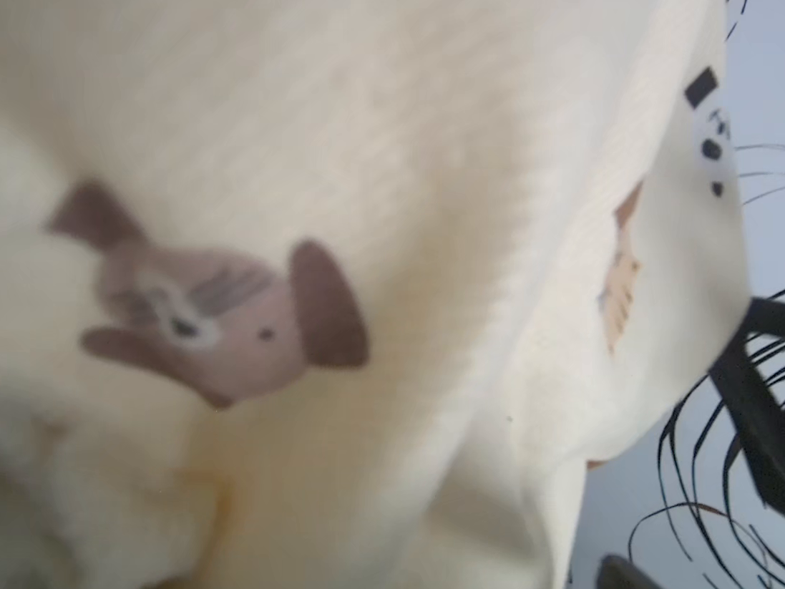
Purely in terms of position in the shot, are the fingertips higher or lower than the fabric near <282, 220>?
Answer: lower
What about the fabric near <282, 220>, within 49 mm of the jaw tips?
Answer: no
